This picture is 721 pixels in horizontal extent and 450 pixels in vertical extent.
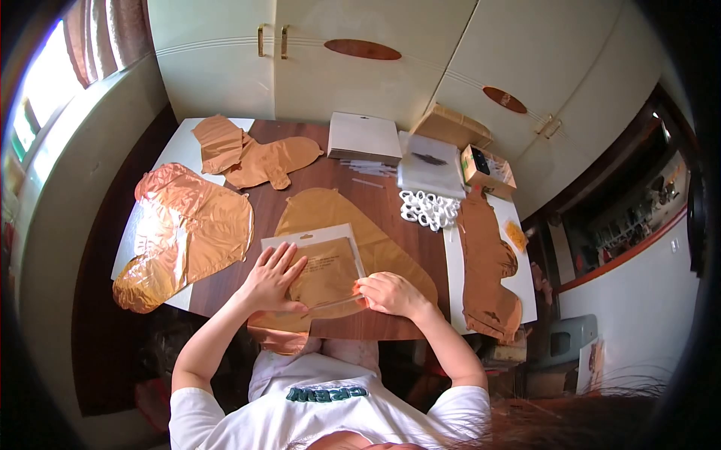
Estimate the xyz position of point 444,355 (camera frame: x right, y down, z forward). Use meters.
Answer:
(0.171, 0.263, 0.359)

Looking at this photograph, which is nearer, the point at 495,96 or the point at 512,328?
the point at 512,328

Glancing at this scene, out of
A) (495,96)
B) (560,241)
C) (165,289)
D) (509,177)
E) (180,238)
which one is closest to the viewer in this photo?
(165,289)

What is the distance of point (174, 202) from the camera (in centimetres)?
44.6

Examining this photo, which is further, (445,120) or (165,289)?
(445,120)

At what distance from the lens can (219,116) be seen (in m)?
0.616

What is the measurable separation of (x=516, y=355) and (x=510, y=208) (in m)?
0.552

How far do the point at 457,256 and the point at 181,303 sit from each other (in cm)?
64.4

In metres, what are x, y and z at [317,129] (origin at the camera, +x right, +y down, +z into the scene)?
(-0.113, -0.264, 0.647)

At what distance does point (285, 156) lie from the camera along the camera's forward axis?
56.9 cm

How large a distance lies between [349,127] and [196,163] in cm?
45.6

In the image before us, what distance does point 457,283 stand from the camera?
500mm

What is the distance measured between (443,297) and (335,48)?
645 millimetres

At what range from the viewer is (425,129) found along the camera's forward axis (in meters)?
0.664

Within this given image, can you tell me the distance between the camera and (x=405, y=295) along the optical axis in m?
0.395

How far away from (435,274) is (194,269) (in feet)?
1.748

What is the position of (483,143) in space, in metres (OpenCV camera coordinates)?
(0.416, -0.240, 0.637)

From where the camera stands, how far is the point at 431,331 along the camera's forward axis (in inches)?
14.63

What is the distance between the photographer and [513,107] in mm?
543

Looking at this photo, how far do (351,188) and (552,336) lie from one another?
199.9 cm

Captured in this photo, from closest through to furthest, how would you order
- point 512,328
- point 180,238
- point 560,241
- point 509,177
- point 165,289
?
point 165,289
point 180,238
point 512,328
point 509,177
point 560,241

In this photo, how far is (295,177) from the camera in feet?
1.802
